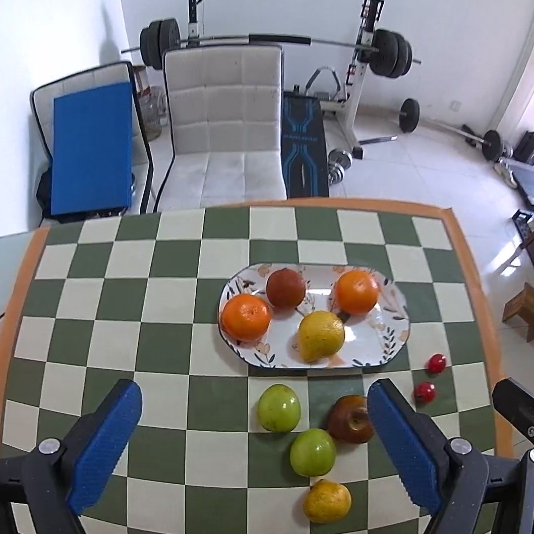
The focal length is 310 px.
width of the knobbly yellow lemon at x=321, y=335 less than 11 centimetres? yes
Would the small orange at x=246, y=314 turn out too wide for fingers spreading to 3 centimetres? yes
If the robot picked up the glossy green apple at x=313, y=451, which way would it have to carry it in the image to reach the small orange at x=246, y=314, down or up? up
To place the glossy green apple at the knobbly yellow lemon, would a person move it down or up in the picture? up
